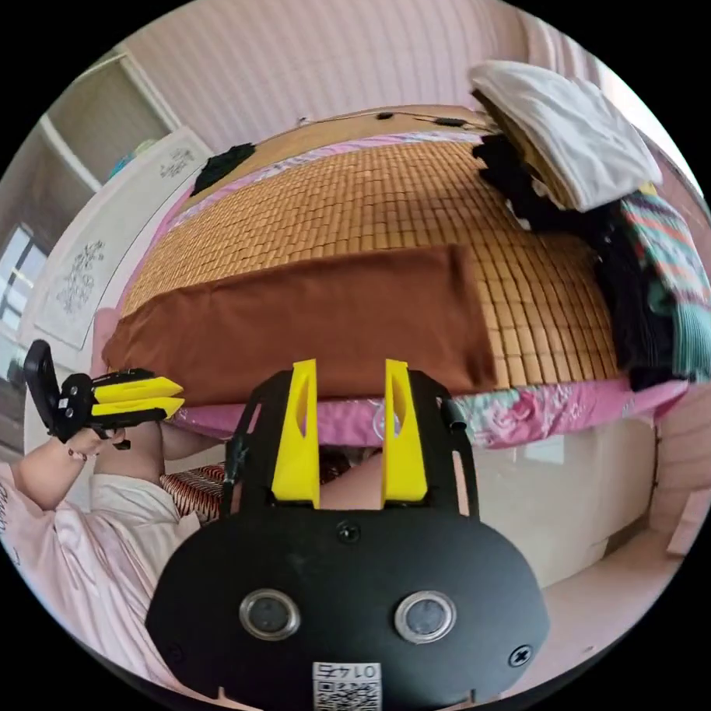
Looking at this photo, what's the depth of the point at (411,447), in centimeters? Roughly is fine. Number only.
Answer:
7
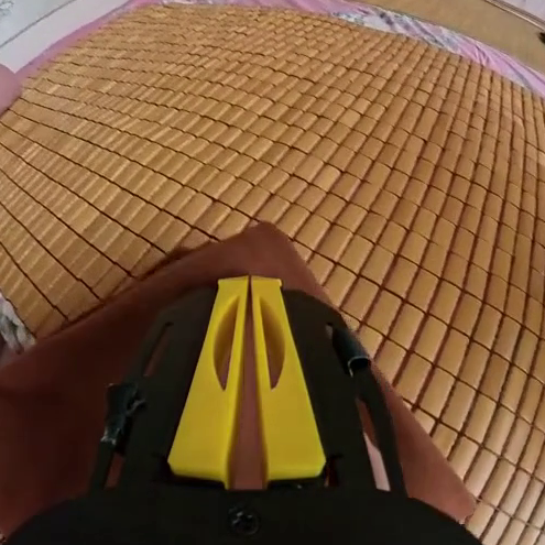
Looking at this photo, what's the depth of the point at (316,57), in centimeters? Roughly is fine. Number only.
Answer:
52
